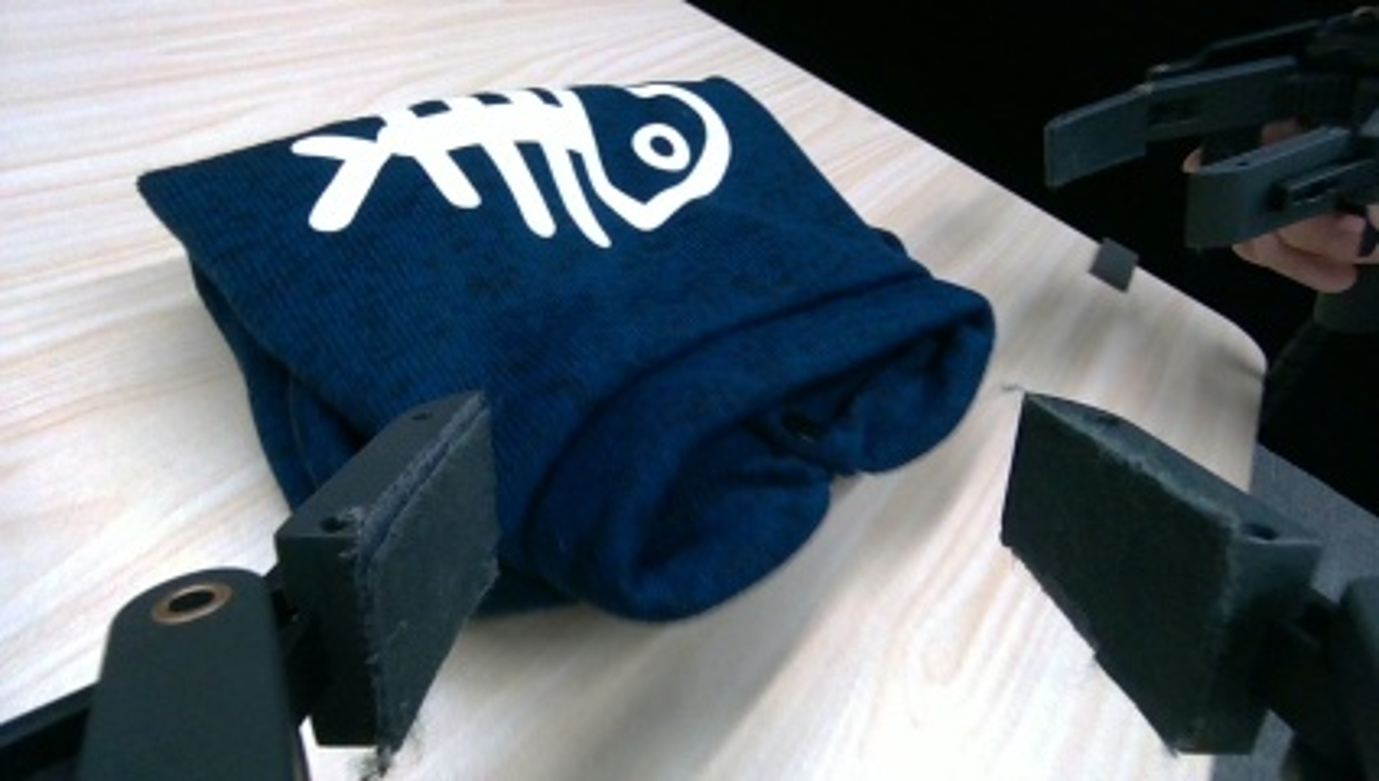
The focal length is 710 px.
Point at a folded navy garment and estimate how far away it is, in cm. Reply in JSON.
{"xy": [603, 327], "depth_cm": 16.3}
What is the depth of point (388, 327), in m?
0.15
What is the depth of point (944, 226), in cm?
35.5
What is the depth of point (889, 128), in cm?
42.2
